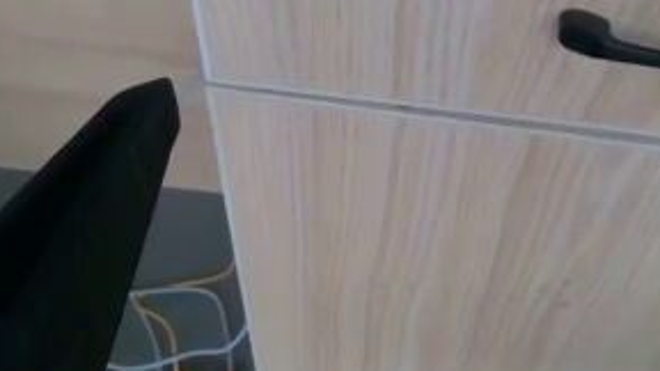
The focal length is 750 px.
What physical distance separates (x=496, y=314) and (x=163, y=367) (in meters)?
0.767

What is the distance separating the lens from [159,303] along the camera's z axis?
1243mm

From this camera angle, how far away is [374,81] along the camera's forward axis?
0.379 metres

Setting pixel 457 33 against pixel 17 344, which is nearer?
pixel 17 344

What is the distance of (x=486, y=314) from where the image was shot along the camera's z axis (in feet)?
1.775

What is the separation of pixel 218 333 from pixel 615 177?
0.905 m

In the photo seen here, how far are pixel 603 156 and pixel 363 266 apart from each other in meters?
0.193

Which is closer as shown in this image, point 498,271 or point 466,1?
point 466,1

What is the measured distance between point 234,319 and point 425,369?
0.634m

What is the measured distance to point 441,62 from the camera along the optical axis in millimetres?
359

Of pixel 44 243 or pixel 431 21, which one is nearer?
pixel 44 243

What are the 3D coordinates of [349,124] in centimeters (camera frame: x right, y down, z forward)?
(1.2, -3.3, 40.8)

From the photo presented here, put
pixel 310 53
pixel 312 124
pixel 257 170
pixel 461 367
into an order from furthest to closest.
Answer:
pixel 461 367 > pixel 257 170 > pixel 312 124 > pixel 310 53

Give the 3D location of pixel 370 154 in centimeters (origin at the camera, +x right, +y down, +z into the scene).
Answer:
(2.4, -1.8, 42.6)

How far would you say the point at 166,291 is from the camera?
1.251 m

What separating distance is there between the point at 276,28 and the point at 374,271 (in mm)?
217

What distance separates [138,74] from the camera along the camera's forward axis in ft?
3.731

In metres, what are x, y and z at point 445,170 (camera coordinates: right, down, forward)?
(0.067, -0.008, 0.424)

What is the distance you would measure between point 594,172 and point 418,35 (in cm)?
13.3

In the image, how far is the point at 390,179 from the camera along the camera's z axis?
1.441 ft

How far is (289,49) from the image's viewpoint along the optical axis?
37.3 centimetres

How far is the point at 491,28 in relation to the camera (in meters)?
0.336

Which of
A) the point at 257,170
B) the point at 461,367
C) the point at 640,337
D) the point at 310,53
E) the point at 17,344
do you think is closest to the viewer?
the point at 17,344
